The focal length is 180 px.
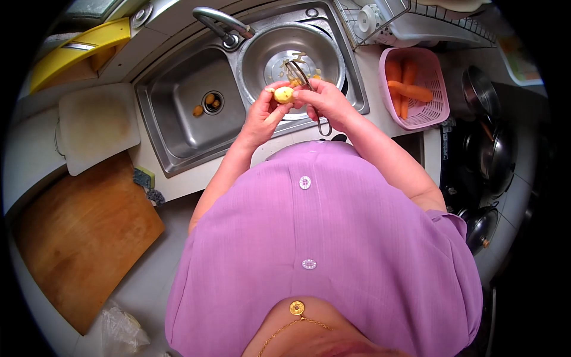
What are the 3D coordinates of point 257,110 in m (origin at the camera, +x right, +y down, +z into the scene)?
(-0.043, -0.136, 0.291)

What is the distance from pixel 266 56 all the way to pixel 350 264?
2.079 feet

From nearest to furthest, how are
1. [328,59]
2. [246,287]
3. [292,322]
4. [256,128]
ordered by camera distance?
[292,322], [246,287], [256,128], [328,59]

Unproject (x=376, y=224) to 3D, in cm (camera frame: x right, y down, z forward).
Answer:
(9.1, 3.4, 15.8)

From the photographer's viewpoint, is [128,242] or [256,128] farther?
[128,242]

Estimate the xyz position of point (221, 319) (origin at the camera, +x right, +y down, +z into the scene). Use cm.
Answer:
(-6.1, 13.1, 14.0)

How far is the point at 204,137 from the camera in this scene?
2.333 feet

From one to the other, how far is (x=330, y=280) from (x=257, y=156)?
1.526ft

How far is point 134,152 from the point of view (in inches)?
22.14

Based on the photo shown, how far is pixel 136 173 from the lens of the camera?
56.3 centimetres

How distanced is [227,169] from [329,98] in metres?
0.225

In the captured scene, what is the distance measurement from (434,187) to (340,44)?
1.565ft

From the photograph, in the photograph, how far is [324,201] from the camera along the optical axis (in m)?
0.195

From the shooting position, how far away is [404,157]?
0.863ft

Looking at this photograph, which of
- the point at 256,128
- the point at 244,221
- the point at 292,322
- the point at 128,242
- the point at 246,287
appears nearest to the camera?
the point at 292,322

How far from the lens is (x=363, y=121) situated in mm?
274

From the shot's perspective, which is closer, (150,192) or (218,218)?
(218,218)

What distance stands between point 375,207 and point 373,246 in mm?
39

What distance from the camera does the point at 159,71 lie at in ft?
1.464

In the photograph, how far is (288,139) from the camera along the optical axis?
0.530 meters

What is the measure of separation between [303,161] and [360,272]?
0.138 meters

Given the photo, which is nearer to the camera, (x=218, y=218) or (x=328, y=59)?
(x=218, y=218)

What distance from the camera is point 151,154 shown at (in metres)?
0.557
